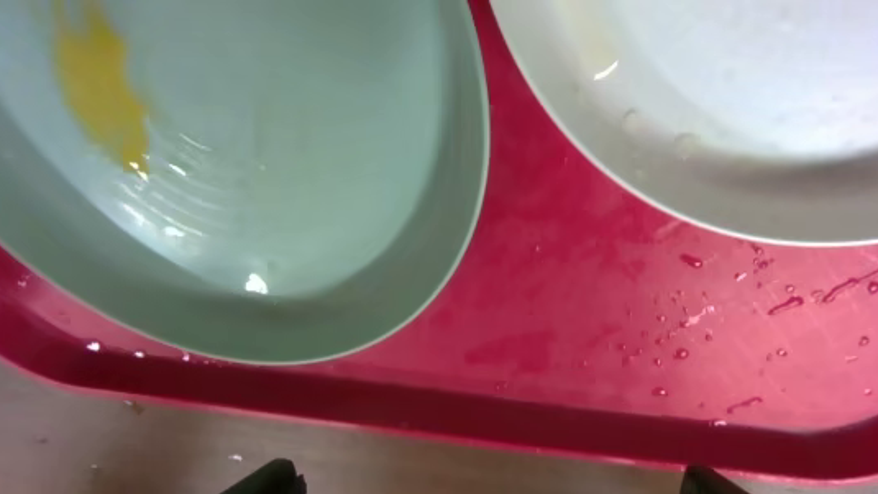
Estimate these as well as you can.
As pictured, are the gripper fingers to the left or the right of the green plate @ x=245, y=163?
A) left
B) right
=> B) right
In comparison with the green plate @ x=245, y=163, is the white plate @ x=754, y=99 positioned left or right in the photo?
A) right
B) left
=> A) right
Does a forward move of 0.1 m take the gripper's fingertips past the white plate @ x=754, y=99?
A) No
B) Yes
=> B) Yes
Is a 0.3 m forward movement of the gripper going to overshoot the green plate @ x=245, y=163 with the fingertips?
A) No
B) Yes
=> B) Yes
